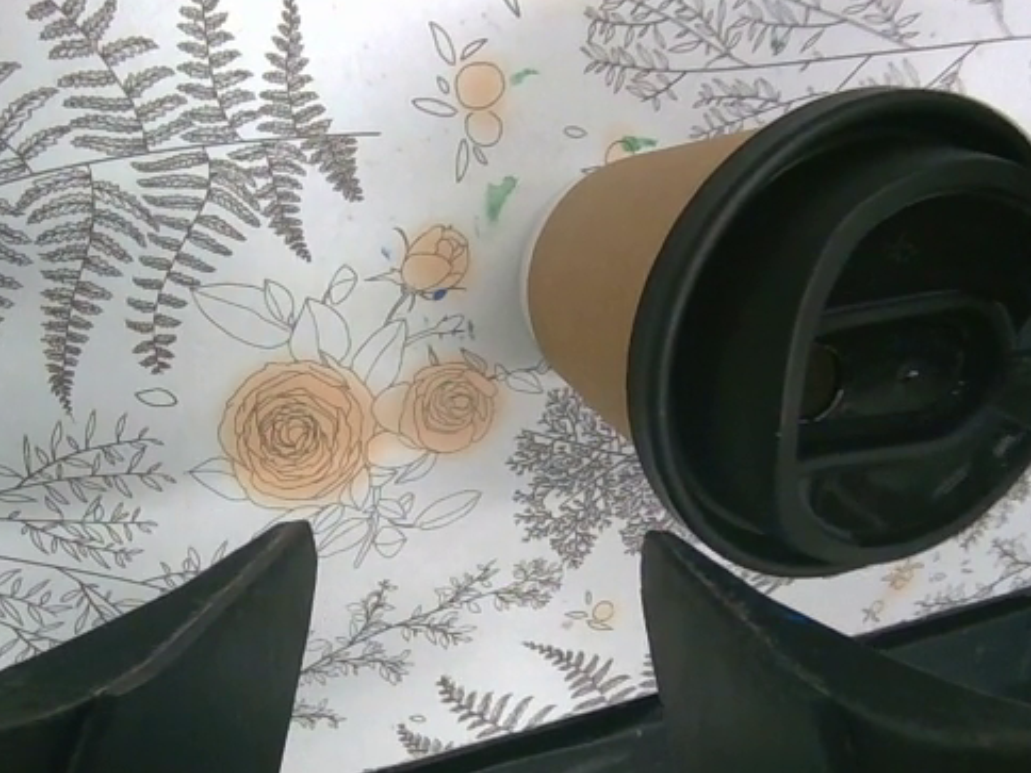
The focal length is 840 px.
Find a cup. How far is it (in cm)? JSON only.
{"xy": [793, 303], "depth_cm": 12.1}
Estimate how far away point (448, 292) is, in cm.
22.0
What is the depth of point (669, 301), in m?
0.132
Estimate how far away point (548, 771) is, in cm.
28.9
